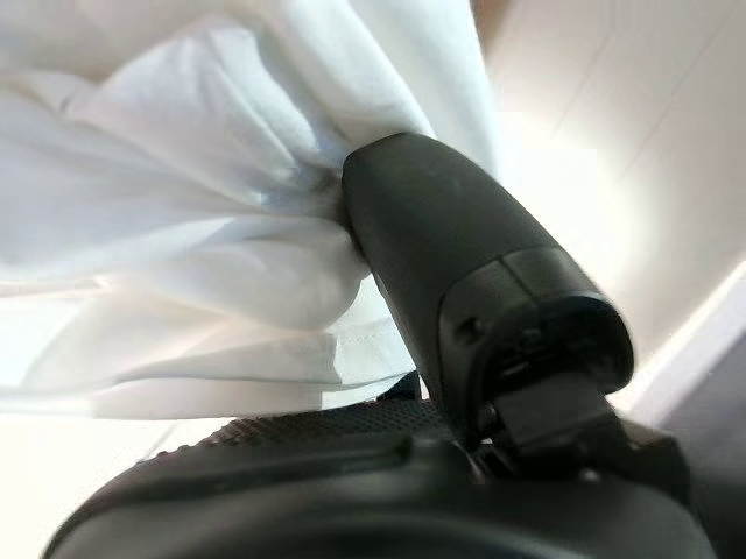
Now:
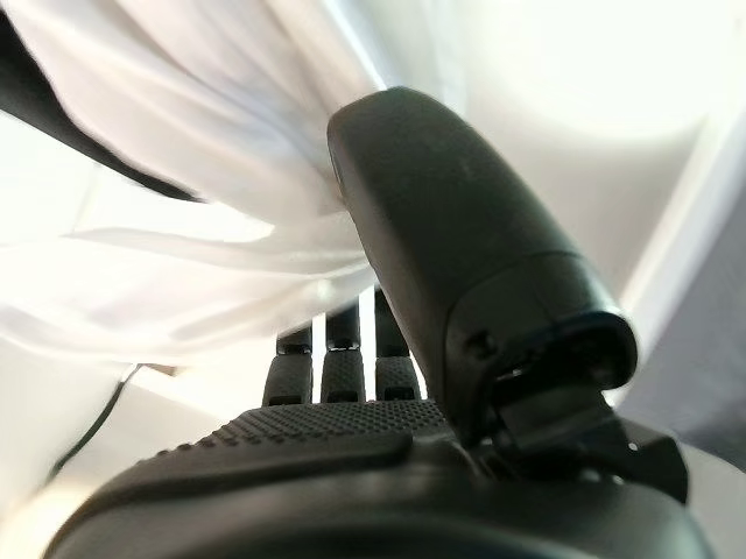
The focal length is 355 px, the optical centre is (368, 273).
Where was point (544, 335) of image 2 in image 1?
on the gripper
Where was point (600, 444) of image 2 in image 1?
on the gripper
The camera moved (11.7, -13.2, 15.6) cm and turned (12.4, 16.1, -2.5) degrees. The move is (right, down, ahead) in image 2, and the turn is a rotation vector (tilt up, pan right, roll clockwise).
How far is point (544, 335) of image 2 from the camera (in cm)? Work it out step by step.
Match in image 1: it moves with the camera, so can't triangulate
Estimated depth ≈ 4.7 cm
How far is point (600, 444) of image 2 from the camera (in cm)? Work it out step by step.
Match in image 1: it moves with the camera, so can't triangulate
Estimated depth ≈ 4.5 cm
